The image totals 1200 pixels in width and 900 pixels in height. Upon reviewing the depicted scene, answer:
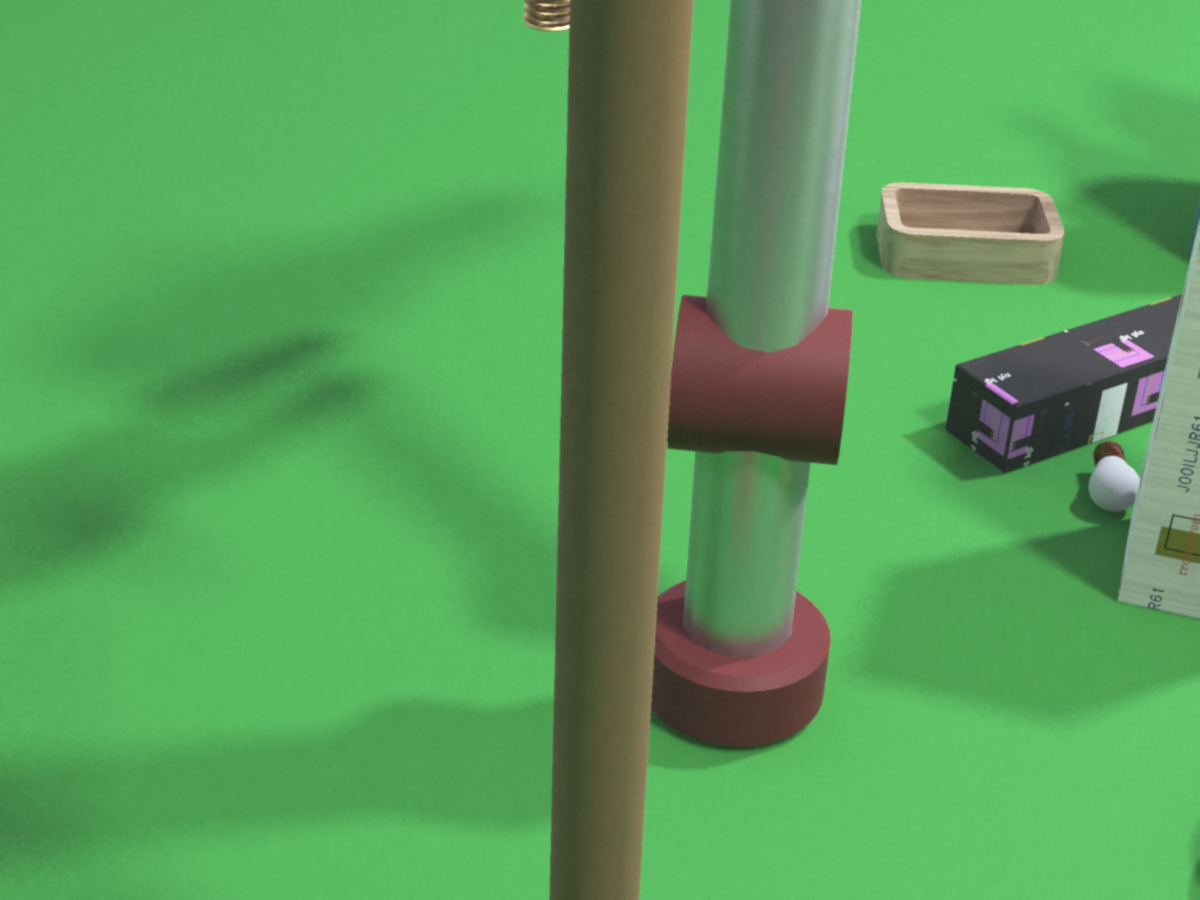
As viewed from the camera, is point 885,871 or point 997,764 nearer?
point 885,871

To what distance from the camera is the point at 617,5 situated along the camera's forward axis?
1.137ft

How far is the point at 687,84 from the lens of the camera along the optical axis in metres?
0.364

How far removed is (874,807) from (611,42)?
0.410 m

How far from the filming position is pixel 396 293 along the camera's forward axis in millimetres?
1006

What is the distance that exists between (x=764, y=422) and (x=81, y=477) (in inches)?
14.25

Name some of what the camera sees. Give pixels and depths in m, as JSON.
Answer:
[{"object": "bulb", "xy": [1112, 478], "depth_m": 0.841}]

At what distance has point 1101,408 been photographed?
2.926ft

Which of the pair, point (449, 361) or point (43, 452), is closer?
point (43, 452)

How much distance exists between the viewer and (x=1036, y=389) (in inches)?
34.23

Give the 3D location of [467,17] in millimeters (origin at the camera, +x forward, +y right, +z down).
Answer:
(1354, -96, -313)

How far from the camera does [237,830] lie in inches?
26.39

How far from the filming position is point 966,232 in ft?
3.369

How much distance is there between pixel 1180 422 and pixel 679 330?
230 mm

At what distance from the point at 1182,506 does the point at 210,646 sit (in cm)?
39.9

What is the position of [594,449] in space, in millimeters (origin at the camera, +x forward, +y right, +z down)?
(401, -1, 0)

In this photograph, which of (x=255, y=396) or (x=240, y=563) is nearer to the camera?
(x=240, y=563)

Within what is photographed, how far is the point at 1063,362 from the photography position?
0.891 m
